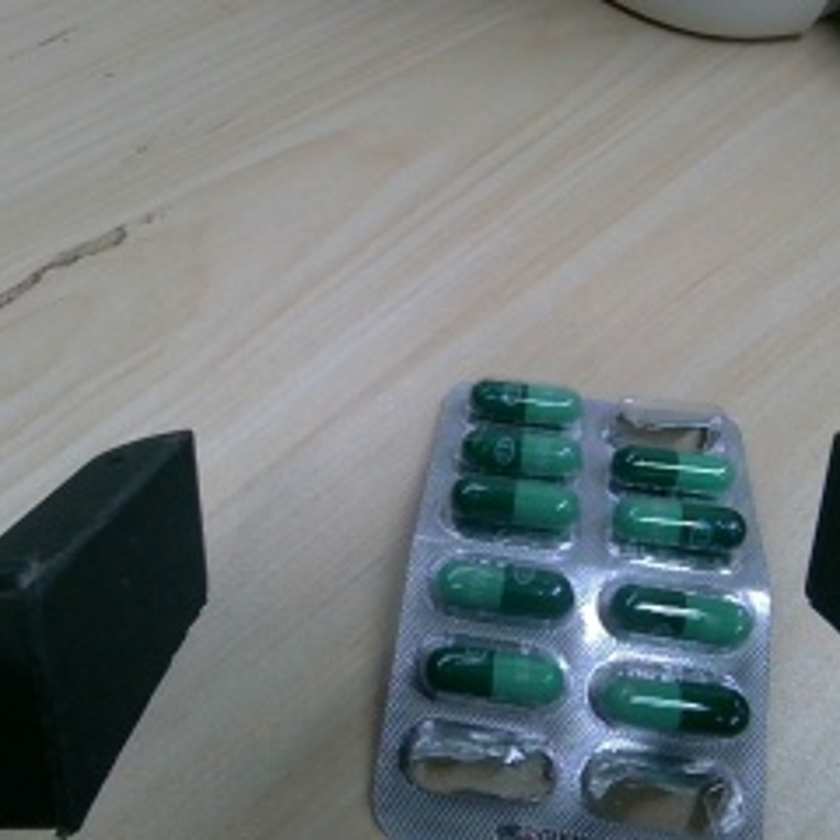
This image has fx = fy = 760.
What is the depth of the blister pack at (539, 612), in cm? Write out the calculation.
Actual size ~ 6.0 cm
Edge pixels: (403, 607), (767, 621)
Size in pixels = sqrt((767 - 403)**2 + (621 - 607)**2) = 364 px
Distance from the camera = focal length * actual size / size in pixels = 760 * 6.0 / 364 = 12.5 cm
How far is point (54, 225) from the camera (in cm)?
17.9
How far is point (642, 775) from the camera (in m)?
0.12
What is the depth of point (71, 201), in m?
0.18
